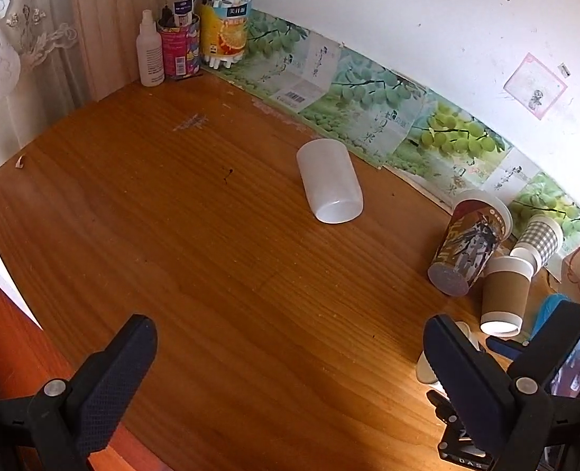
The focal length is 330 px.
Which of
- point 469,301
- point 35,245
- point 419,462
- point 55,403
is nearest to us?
point 55,403

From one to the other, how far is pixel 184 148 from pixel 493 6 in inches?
17.66

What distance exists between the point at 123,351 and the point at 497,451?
108mm

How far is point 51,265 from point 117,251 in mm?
85

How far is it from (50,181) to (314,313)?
0.371 m

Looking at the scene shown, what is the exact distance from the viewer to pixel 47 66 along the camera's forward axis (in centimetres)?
36.5

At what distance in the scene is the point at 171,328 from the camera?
0.933ft

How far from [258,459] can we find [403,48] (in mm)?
524

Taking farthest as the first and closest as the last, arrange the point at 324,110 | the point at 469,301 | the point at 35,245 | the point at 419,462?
the point at 324,110 → the point at 469,301 → the point at 35,245 → the point at 419,462

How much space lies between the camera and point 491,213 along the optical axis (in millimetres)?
329

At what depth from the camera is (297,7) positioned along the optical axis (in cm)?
43.1

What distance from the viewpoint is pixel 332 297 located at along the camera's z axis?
1.081 feet

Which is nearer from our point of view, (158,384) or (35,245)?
(158,384)

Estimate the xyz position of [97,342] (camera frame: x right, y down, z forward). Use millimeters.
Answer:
(-184, 104, 260)

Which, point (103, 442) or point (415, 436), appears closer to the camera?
point (103, 442)

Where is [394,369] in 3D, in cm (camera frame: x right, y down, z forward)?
(10.6, 13.6, 29.8)

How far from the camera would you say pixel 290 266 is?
340 millimetres

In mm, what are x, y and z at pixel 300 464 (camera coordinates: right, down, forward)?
(9, 205, 238)

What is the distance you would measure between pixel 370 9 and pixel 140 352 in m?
0.485

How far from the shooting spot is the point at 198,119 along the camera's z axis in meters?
0.434

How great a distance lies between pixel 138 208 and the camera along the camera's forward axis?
1.124 feet

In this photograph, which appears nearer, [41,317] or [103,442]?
[103,442]

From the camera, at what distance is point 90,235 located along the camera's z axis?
1.031 feet
